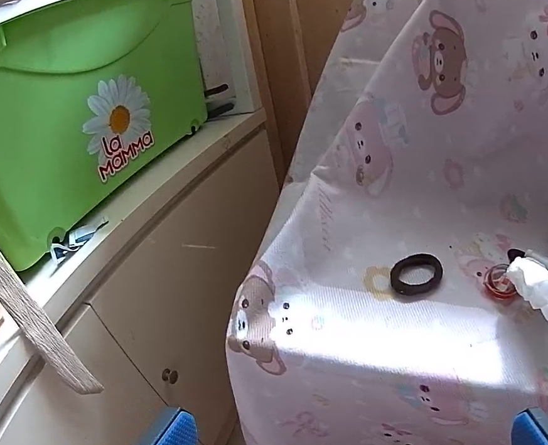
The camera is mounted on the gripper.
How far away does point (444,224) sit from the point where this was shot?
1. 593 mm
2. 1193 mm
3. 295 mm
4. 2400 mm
3
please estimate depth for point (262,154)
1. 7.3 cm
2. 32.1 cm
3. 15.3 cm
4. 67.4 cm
4
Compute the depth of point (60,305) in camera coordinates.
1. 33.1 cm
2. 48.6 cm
1
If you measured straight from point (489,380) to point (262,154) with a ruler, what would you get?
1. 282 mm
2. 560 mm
2
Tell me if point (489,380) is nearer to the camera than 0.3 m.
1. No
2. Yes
2
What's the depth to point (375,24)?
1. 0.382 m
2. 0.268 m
1
